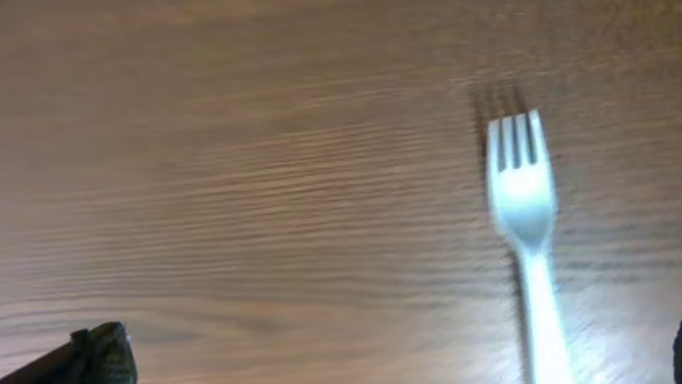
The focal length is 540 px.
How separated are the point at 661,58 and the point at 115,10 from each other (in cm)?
21.2

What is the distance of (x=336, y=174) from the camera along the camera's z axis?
0.22 meters

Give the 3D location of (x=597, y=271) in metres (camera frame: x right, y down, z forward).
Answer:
(0.109, 0.034, 0.219)

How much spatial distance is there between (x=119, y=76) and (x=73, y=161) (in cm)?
4.1

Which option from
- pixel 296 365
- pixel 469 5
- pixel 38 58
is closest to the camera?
pixel 469 5

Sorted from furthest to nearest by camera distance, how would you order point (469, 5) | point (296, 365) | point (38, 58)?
point (296, 365)
point (38, 58)
point (469, 5)

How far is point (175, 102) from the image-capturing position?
0.22 m

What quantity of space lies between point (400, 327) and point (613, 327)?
0.09 m

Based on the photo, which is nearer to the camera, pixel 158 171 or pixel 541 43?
pixel 541 43

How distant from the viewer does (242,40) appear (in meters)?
0.21

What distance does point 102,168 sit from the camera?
22.6 cm

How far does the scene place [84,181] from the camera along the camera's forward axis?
22.9cm

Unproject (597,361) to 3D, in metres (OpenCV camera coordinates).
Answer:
(0.113, 0.075, 0.230)

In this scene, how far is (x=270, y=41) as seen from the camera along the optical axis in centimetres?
20.6

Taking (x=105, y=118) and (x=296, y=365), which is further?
(x=296, y=365)

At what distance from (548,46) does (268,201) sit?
127mm

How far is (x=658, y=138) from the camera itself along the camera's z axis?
20.1 centimetres

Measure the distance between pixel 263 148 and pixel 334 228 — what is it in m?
0.04

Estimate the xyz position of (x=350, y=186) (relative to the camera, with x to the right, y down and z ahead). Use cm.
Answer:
(0.4, -0.3, 21.9)

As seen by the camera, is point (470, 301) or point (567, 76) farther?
point (470, 301)

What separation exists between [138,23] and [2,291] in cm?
13.3

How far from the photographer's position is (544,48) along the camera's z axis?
7.74 inches

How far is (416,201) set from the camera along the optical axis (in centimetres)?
21.8
